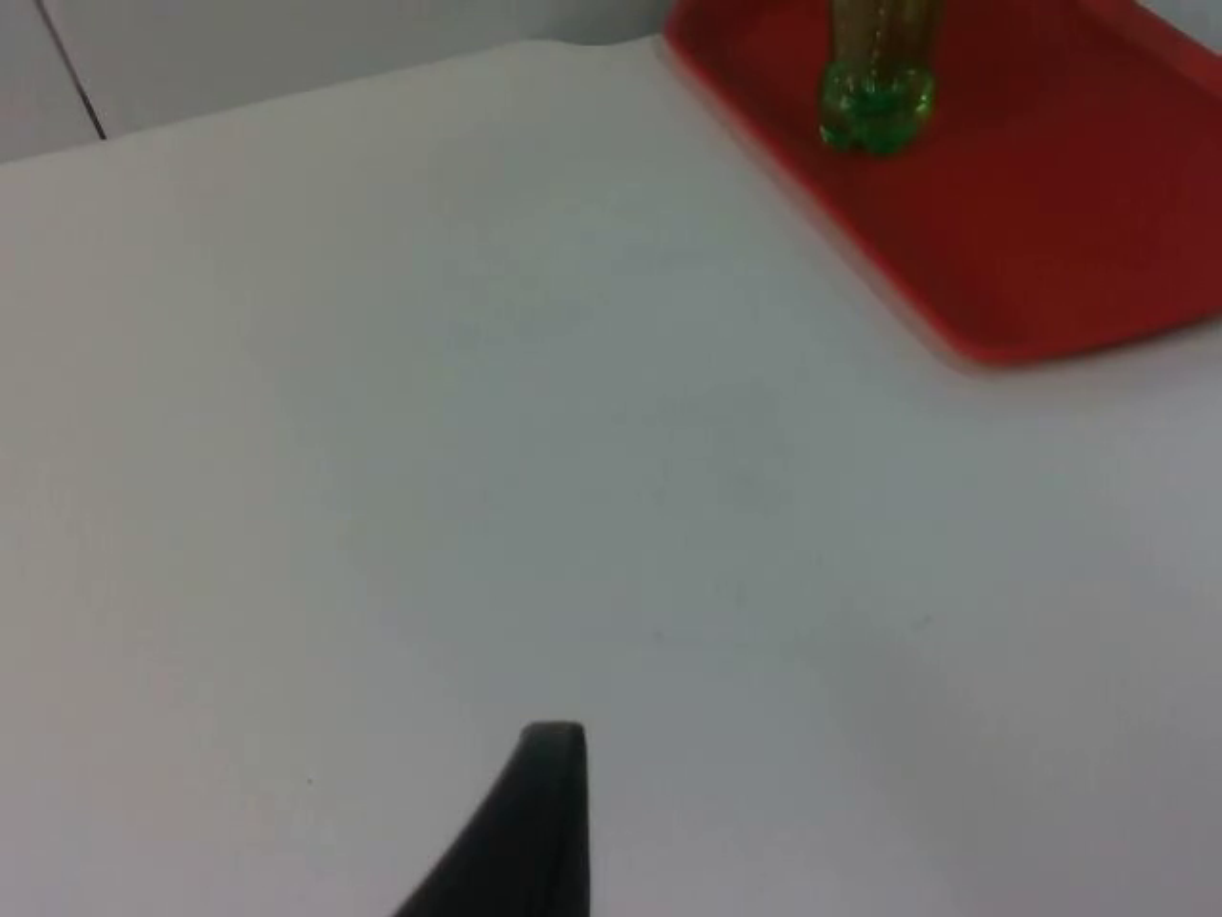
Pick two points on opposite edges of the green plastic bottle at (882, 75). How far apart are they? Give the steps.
Physical size ~ 5.8 cm
Endpoints: (823, 72), (933, 78)
Size in pixels = sqrt((933 - 823)**2 + (78 - 72)**2) = 110 px
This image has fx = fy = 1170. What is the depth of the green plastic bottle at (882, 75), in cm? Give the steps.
Distance = focal length * physical size / size in pixels = 1170 * 5.8 / 110 = 61.7 cm
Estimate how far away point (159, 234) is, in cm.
64.0
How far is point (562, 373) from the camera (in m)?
0.554
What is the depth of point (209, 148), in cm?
68.9
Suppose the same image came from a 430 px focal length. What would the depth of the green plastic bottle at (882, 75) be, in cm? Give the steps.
Distance = focal length * physical size / size in pixels = 430 * 5.8 / 110 = 22.7 cm
